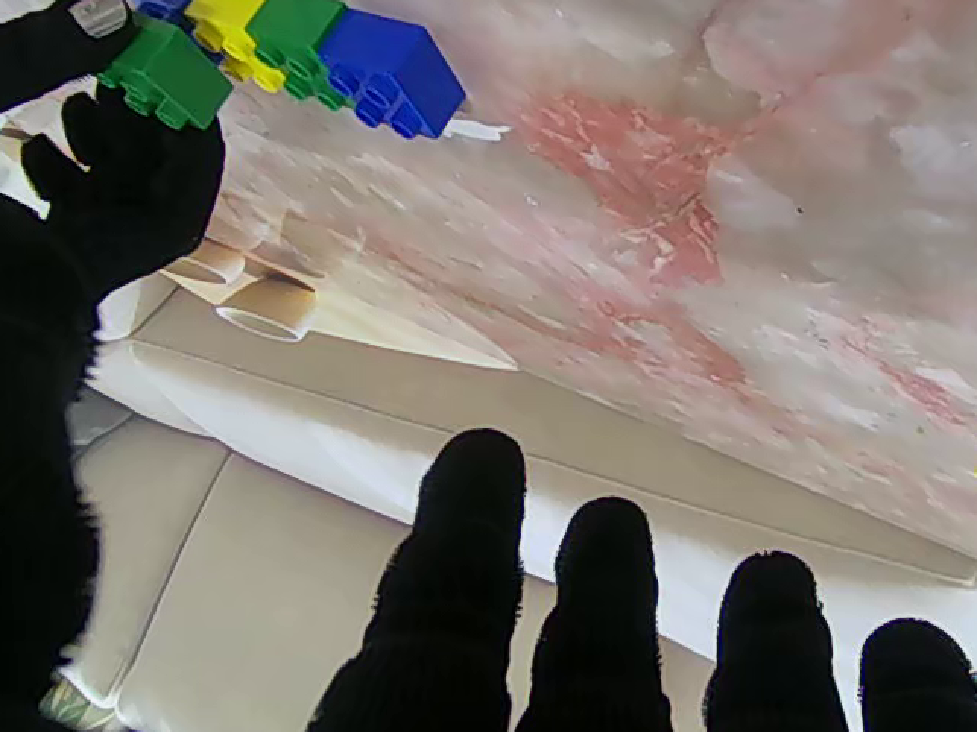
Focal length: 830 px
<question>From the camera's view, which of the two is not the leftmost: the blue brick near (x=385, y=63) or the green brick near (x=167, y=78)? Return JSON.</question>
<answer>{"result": "the blue brick"}</answer>
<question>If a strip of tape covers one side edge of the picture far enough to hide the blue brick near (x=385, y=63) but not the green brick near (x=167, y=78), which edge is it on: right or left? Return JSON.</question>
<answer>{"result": "right"}</answer>
